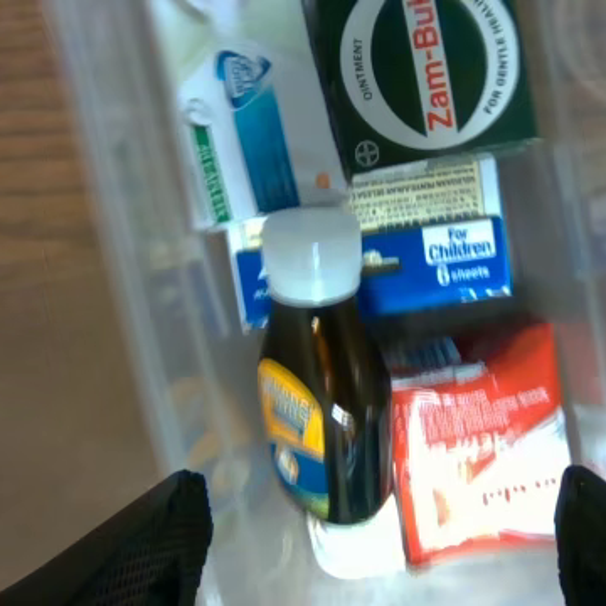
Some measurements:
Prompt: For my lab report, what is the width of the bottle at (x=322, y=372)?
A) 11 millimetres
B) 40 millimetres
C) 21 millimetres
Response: B

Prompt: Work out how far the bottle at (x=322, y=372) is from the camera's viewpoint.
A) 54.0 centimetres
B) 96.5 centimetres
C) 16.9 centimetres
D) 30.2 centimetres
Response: C

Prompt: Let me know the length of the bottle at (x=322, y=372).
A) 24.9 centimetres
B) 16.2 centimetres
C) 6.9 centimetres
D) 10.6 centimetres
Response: D

